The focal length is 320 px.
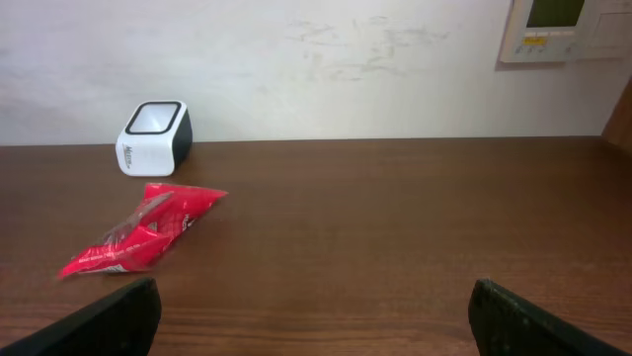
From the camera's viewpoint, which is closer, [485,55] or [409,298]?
[409,298]

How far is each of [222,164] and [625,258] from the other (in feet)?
1.782

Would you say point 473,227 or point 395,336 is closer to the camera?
point 395,336

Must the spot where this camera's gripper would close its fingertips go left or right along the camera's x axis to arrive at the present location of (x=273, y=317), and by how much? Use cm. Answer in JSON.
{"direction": "left", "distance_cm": 3.5}

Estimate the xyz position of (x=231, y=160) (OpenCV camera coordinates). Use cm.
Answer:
(-14.2, -2.8, 56.0)

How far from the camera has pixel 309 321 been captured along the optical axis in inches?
11.03

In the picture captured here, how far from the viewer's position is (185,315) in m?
0.286

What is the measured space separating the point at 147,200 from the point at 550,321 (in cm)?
38.9

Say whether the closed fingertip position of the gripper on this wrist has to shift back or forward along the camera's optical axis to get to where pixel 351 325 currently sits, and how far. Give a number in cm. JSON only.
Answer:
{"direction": "forward", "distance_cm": 18.1}

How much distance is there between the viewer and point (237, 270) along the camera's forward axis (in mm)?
335

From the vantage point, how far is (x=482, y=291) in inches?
3.49

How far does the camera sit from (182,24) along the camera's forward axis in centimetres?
54.3

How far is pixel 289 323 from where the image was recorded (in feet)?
0.914

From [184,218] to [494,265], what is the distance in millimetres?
349

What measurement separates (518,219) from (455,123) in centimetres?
28.6

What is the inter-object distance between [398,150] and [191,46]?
41.3cm

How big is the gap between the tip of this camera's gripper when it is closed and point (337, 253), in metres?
0.266

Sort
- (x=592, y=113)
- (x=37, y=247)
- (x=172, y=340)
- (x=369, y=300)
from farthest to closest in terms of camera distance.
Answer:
1. (x=592, y=113)
2. (x=37, y=247)
3. (x=369, y=300)
4. (x=172, y=340)

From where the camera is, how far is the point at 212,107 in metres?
0.614

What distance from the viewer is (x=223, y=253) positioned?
1.170ft

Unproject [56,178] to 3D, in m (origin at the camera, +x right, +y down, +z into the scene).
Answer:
(-0.417, 0.003, 0.516)

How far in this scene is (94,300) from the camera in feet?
0.996

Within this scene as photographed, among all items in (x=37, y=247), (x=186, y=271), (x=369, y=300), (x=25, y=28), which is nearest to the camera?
(x=369, y=300)

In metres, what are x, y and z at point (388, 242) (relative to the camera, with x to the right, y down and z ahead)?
(0.087, 0.076, 0.369)

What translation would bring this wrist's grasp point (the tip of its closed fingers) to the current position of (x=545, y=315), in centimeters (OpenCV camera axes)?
(5.1, -0.4, -2.5)

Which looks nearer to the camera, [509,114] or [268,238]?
[268,238]
